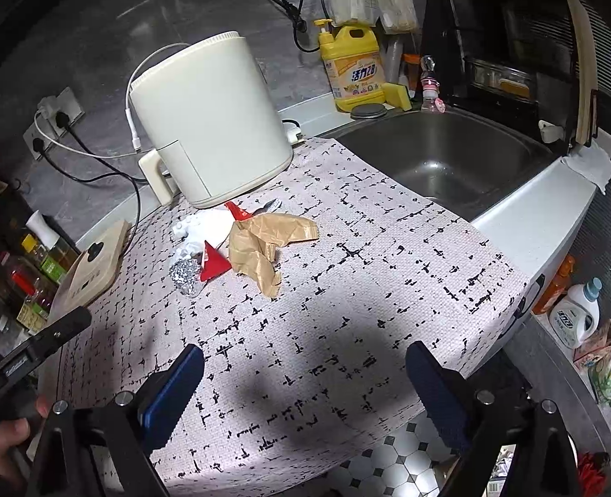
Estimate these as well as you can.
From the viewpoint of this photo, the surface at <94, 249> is 43.3 centimeters away.
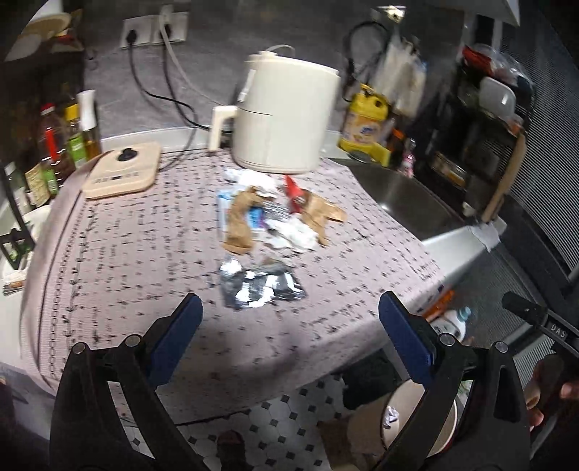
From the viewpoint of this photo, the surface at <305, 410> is 81.7 centimeters away.
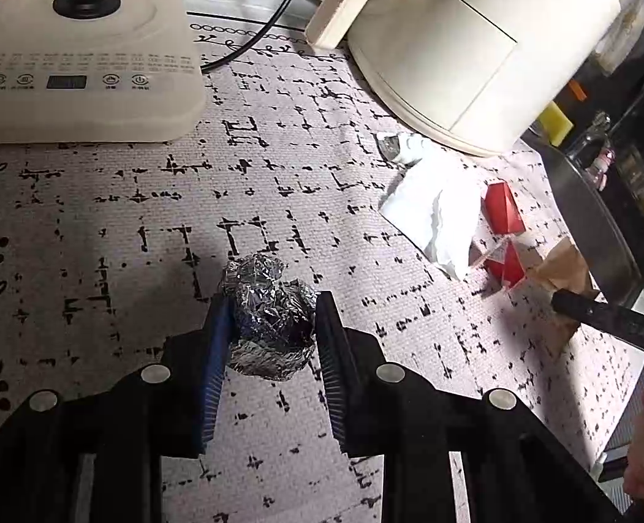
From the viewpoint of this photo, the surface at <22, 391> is 11.1 centimeters away.
